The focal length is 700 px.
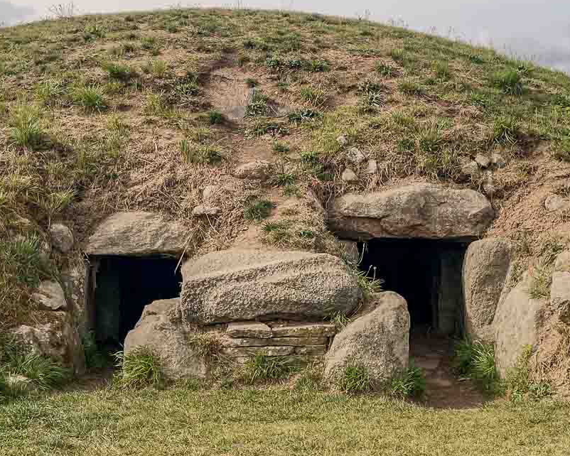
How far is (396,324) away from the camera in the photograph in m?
9.99

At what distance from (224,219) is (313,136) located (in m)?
2.94

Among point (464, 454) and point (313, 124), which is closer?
point (464, 454)

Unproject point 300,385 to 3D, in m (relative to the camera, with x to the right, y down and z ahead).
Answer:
(0.22, 2.13, 9.53)

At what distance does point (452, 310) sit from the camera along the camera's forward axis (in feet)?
42.4

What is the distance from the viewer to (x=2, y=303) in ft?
32.6

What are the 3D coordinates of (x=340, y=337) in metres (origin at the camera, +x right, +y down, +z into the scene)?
(0.78, 1.53, 9.85)

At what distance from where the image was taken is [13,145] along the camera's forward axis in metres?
12.4

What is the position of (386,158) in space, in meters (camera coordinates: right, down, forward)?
(1.87, -1.29, 12.95)

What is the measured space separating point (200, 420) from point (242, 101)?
8148mm

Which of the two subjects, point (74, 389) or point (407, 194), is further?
point (407, 194)

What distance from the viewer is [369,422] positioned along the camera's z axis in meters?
8.39

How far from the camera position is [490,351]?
428 inches

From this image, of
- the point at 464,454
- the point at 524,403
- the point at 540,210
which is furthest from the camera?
the point at 540,210

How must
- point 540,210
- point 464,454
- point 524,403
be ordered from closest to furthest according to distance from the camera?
point 464,454 → point 524,403 → point 540,210

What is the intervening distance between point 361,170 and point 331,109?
2.30 m

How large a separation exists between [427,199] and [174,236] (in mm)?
4337

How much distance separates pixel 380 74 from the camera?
15.5 meters

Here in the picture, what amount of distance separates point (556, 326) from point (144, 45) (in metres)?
11.2

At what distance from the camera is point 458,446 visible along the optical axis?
7.61 m

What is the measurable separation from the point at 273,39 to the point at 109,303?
26.4 ft

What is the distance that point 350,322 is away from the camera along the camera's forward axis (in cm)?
1007
